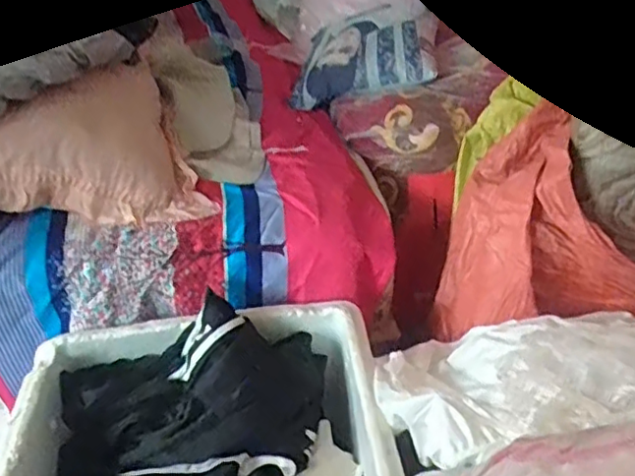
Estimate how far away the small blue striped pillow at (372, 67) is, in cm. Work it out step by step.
Opposite edges: (296, 79), (433, 46)
Real span ≈ 26.1 cm
Span in the image = √((433 − 296)² + (79 − 46)²) = 141 px
Focal length ≈ 650 px
Distance = focal length × real span / span in the image = 650 × 26.1 / 141 = 120.3 cm
